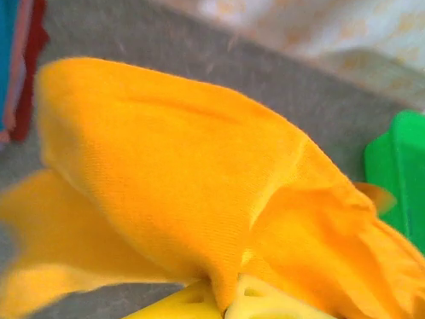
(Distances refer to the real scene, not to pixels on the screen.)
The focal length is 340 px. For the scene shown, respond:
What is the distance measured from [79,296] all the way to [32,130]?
20.1cm

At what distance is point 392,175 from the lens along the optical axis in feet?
1.805

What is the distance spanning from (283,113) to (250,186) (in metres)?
0.515

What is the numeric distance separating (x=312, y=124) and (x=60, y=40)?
0.426 m

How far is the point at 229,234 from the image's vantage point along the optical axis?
8.5 centimetres

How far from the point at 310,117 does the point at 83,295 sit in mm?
466

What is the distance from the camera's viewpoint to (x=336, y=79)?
67.9cm

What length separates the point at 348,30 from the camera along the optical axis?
1.914 ft

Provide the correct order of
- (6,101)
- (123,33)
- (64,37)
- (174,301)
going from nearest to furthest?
1. (174,301)
2. (6,101)
3. (64,37)
4. (123,33)

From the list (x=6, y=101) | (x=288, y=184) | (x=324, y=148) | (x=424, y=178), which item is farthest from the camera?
(x=424, y=178)

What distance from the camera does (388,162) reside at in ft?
1.855

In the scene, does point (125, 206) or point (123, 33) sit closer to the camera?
point (125, 206)

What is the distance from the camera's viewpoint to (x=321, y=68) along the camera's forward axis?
66.6cm

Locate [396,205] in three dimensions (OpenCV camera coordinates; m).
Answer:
(0.300, 0.074, 0.531)

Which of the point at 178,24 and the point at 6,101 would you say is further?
the point at 178,24

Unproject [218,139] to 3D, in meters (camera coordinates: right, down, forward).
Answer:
(0.002, -0.006, 0.100)

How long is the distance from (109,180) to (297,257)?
67mm

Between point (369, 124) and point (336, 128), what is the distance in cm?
10.0

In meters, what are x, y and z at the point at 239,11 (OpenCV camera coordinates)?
(0.045, -0.246, 0.562)

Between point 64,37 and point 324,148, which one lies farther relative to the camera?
point 324,148

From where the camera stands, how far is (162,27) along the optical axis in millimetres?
523

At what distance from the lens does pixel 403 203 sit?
52.1 cm

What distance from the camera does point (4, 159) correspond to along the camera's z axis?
1.252 feet
